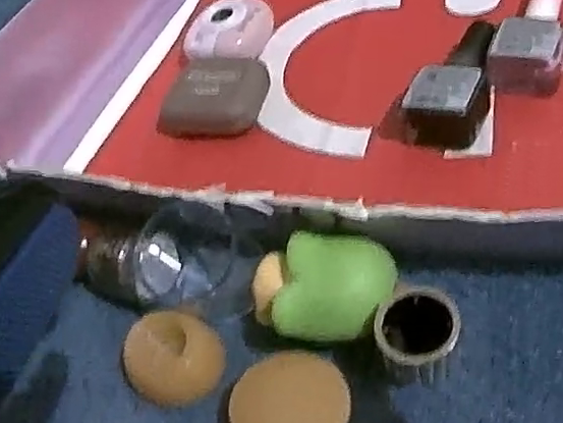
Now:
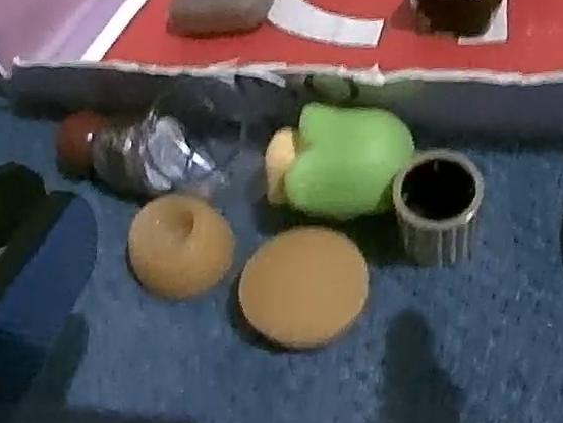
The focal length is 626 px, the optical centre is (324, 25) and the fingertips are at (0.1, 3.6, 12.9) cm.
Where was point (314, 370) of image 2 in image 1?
out of view
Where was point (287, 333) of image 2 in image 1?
out of view
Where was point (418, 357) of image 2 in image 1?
out of view
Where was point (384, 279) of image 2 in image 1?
[365, 398]
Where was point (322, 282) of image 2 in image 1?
[306, 403]
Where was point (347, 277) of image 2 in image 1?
[330, 399]
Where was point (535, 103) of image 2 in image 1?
[514, 237]
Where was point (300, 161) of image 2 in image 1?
[287, 290]
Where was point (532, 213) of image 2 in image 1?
[509, 335]
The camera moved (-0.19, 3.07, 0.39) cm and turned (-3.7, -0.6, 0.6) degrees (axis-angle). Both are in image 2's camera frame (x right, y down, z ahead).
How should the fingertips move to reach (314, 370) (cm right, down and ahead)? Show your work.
Match in image 1: out of view, so can't triangulate
Depth ≈ 16.1 cm
Right of the camera ≈ -0.3 cm
Down from the camera ≈ 9.9 cm
From the fingertips = (right, down, depth) - fingertips = (-0.3, 9.9, 16.1) - (0.1, 3.6, 12.9) = (-0.4, 6.3, 3.2) cm
If I closed now, would that point be between the fingertips? no
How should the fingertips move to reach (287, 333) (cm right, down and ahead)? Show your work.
Match in image 1: out of view, so can't triangulate
Depth ≈ 15.7 cm
Right of the camera ≈ -1.0 cm
Down from the camera ≈ 8.4 cm
From the fingertips = (right, down, depth) - fingertips = (-1.0, 8.4, 15.7) - (0.1, 3.6, 12.9) = (-1.1, 4.8, 2.8) cm
If I closed now, would that point be between the fingertips? no
